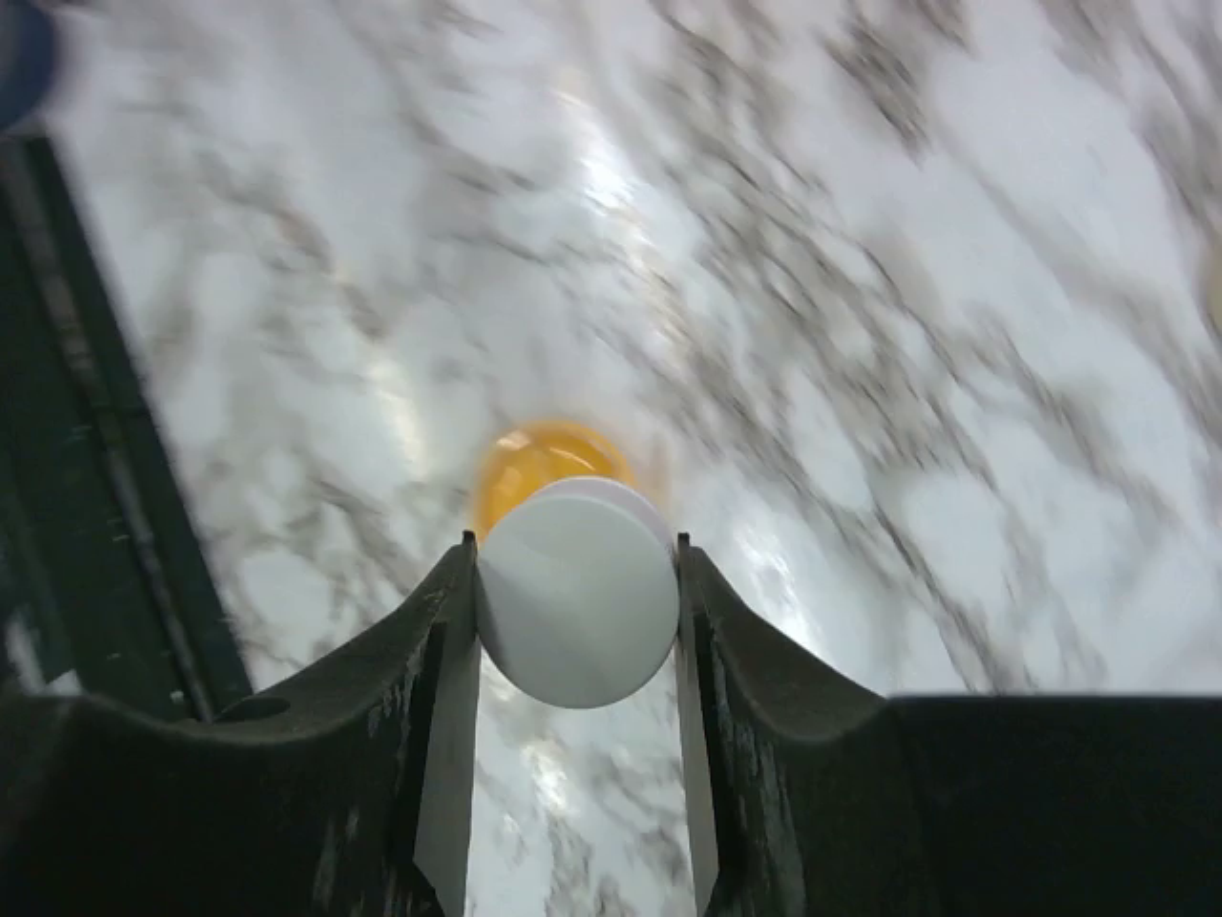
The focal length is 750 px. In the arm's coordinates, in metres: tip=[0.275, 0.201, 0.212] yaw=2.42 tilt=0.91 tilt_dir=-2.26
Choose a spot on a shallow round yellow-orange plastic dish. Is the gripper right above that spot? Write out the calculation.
Shallow round yellow-orange plastic dish: pixel (541, 453)
Spot straight below the gripper: (585, 561)
Error right in the picture ~ -0.035 m
Error up in the picture ~ 0.033 m
Picture right, in the arm's axes = (cos(yaw), sin(yaw)) = (cos(2.42), sin(2.42)) = (-0.751, 0.661)
Picture up, in the arm's axes = (-sin(yaw), cos(yaw)) = (-0.661, -0.751)
Move = error right * picture right + error up * picture up = -0.035 * (-0.751, 0.661) + 0.033 * (-0.661, -0.751) = (0.004, -0.048) m
New position = tip + move = (0.275, 0.201) + (0.004, -0.048) = (0.279, 0.153) m
Distance to move = sqrt(0.004**2 + (-0.048)**2) = 0.048 m
Lined up (within 0.02 m)? 0.048 >= 0.02, so no
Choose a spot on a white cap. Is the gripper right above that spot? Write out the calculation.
White cap: pixel (579, 610)
Spot straight below the gripper: (585, 561)
Error right in the picture ~ 0.000 m
Error up in the picture ~ -0.006 m
Picture right, in the arm's axes = (cos(yaw), sin(yaw)) = (cos(2.42), sin(2.42)) = (-0.751, 0.661)
Picture up, in the arm's axes = (-sin(yaw), cos(yaw)) = (-0.661, -0.751)
Move = error right * picture right + error up * picture up = 0.000 * (-0.751, 0.661) + (-0.006) * (-0.661, -0.751) = (0.004, 0.005) m
New position = tip + move = (0.275, 0.201) + (0.004, 0.005) = (0.279, 0.206) m
Distance to move = sqrt(0.004**2 + 0.005**2) = 0.006 m
Lined up (within 0.02 m)? 0.006 < 0.02, so yes
